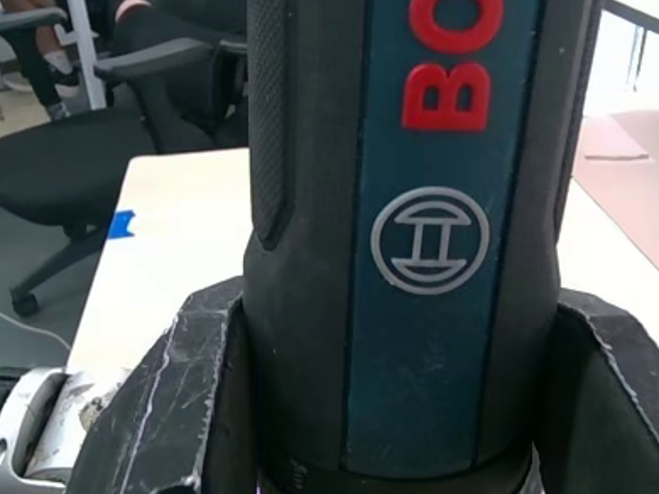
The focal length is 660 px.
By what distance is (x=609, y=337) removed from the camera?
7.2 cm

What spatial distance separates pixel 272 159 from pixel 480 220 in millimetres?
21

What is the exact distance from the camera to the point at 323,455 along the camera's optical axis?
0.078m

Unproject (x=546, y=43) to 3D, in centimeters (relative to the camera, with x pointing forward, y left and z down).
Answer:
(6.0, -2.0, -1.9)

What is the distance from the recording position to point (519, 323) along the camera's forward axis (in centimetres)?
7.2

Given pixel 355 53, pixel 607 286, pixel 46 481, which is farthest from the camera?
pixel 607 286

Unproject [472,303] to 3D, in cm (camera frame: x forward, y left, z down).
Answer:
(6.8, -1.5, 0.6)

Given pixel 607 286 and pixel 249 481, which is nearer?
pixel 249 481

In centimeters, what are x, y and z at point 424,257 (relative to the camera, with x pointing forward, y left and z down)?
(6.6, -1.0, 0.1)

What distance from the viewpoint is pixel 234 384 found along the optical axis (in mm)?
72

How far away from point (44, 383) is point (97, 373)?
21 mm

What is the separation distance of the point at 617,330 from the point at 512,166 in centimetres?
2.4

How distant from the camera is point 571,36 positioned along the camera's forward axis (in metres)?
0.060

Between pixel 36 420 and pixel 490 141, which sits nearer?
pixel 490 141

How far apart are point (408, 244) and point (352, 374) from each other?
0.054 ft

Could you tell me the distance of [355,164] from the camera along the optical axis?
6.3 cm

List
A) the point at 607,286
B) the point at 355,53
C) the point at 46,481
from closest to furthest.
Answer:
the point at 355,53 < the point at 46,481 < the point at 607,286

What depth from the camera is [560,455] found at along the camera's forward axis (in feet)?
0.257

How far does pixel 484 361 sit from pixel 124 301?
15.79 inches

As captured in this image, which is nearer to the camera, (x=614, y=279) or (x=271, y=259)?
(x=271, y=259)

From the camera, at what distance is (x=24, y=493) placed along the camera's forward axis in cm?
24.5

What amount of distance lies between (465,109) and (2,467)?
9.53 inches

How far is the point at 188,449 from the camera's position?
60 mm
